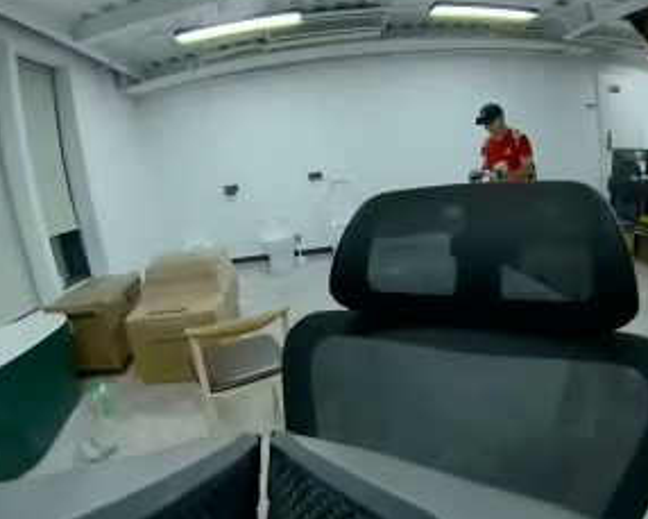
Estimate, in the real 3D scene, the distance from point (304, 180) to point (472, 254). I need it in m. 4.19 m
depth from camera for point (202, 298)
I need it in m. 2.06 m
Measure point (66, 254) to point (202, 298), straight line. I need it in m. 1.95 m
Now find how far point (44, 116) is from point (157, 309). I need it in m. 2.36 m
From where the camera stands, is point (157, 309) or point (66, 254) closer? point (157, 309)
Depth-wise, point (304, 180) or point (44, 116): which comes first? point (44, 116)
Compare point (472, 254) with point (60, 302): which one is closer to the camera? point (472, 254)
